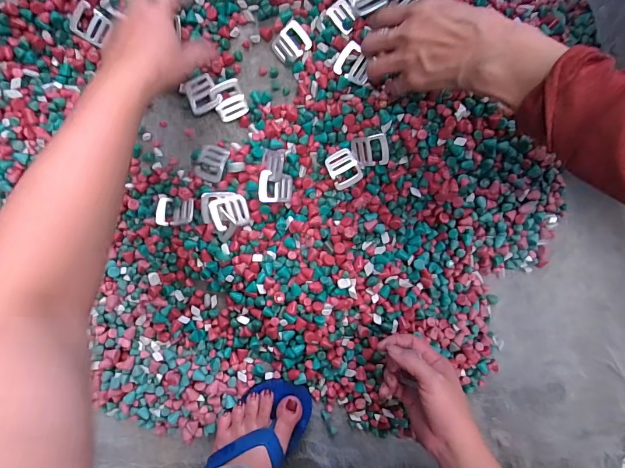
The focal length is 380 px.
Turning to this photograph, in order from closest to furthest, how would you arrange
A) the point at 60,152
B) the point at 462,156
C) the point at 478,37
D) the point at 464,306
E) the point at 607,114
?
the point at 607,114 < the point at 60,152 < the point at 478,37 < the point at 462,156 < the point at 464,306

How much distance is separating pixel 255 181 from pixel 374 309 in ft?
0.718

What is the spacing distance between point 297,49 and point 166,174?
0.229m

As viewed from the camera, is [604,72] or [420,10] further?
[420,10]

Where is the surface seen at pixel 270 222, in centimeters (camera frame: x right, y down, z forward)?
(-5.4, -1.5, 48.4)

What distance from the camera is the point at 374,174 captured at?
47.5cm

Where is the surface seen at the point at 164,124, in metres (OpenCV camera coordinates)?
(-0.190, -0.140, 0.478)

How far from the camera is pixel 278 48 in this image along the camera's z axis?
18.69 inches

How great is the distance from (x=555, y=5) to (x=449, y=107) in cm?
19.5

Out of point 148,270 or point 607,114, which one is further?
point 148,270

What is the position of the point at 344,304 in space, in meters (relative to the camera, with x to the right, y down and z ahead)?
(0.039, 0.088, 0.476)

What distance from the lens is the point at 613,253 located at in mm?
519

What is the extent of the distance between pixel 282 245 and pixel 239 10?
11.79 inches

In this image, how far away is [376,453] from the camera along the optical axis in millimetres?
515

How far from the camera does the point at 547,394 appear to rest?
0.537 metres

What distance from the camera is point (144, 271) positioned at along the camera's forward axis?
47.4cm

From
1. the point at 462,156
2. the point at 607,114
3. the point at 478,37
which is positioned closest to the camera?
the point at 607,114

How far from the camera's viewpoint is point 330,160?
469 mm

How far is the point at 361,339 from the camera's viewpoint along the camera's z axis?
493 mm

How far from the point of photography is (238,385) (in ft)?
1.602

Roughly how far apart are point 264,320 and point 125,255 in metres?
0.194

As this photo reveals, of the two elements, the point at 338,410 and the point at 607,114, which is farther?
the point at 338,410

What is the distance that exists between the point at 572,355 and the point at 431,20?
1.599ft
